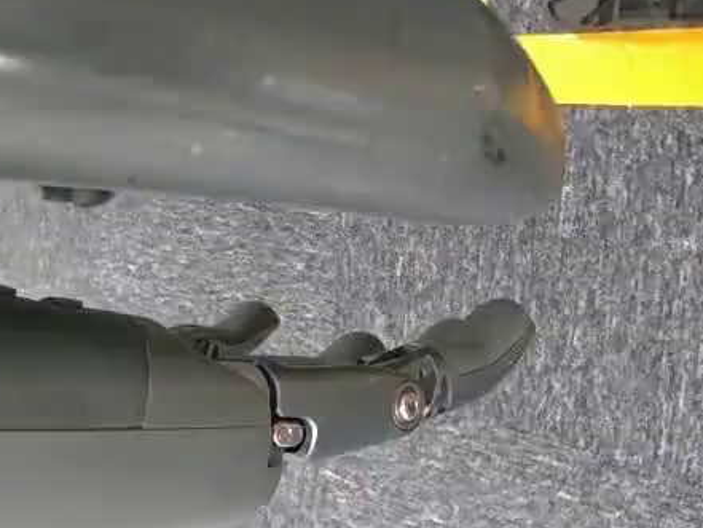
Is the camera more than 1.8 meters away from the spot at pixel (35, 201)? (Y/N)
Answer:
N
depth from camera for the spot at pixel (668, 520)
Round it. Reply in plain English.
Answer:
Measured from the camera, the spot at pixel (668, 520) is 58 centimeters away.
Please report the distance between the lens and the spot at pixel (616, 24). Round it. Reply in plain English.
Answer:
From the lens, the spot at pixel (616, 24) is about 56 centimeters away.
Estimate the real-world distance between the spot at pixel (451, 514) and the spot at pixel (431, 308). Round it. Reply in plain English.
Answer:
Straight-line distance, the spot at pixel (451, 514) to the spot at pixel (431, 308): 22 centimeters.
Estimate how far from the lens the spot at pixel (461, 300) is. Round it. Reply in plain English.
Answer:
The camera sees the spot at pixel (461, 300) at a depth of 68 centimeters.
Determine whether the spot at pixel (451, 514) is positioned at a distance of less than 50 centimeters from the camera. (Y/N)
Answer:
N
